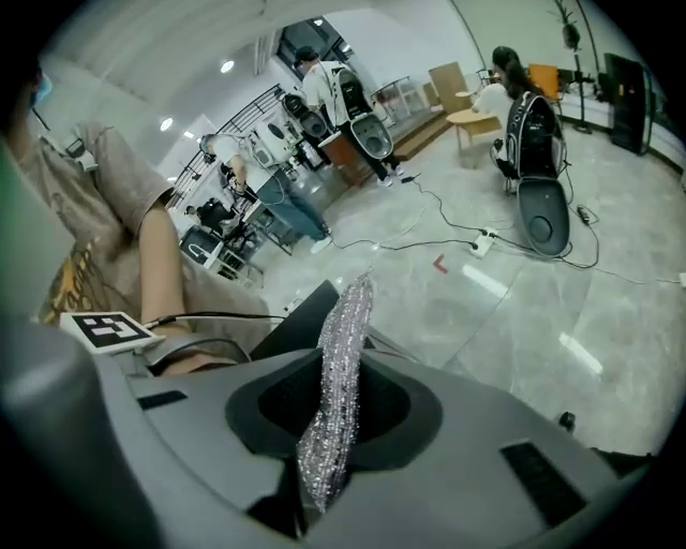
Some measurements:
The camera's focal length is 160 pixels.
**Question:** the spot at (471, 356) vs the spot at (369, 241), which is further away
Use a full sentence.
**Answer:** In this photo, of the spot at (471, 356) and the spot at (369, 241), the more distant one is the spot at (369, 241).

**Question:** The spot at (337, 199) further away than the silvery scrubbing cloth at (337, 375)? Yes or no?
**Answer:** yes

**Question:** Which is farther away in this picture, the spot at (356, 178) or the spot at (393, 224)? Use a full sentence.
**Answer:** From the camera's viewpoint, the farther of the spot at (356, 178) and the spot at (393, 224) is the spot at (356, 178).

